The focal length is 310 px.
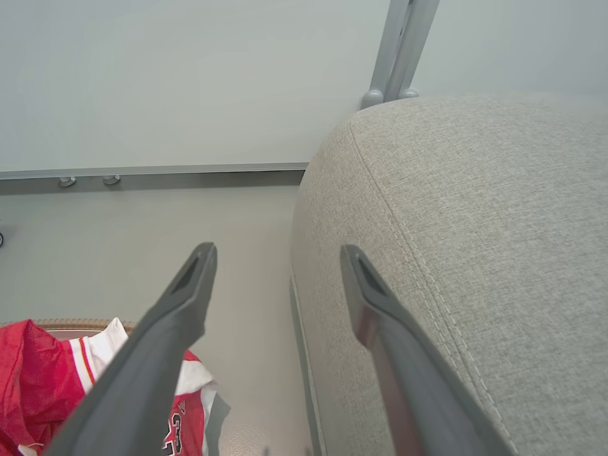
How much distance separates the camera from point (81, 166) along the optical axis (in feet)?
1.946

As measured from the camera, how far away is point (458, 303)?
7.09 inches

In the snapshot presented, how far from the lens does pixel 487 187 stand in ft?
0.735

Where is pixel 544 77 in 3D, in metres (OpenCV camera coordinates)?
(0.461, -0.289, 0.630)

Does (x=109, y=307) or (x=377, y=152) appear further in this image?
(x=109, y=307)

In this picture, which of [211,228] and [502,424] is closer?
[502,424]

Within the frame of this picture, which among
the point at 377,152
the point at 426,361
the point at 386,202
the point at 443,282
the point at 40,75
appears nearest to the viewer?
the point at 426,361

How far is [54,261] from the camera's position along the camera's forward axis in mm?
531

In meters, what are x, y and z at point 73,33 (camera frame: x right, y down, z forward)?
(-0.355, -0.304, 0.428)

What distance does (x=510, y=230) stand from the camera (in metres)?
0.199

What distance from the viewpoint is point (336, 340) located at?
9.74 inches

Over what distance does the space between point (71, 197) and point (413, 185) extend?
2.418ft

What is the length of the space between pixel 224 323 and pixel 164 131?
0.383 m

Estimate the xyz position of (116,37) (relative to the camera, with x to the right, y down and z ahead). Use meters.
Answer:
(-0.292, -0.302, 0.445)

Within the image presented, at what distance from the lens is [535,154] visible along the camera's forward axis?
0.244 meters

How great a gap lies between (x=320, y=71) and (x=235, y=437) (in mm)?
583

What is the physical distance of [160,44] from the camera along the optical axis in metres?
0.467

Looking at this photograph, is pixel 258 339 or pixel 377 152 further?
pixel 258 339

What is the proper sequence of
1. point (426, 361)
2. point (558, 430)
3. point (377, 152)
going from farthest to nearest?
point (377, 152)
point (558, 430)
point (426, 361)

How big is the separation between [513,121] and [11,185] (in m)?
0.952

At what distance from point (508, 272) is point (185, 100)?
54.8cm

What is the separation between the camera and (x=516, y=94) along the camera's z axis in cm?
33.5
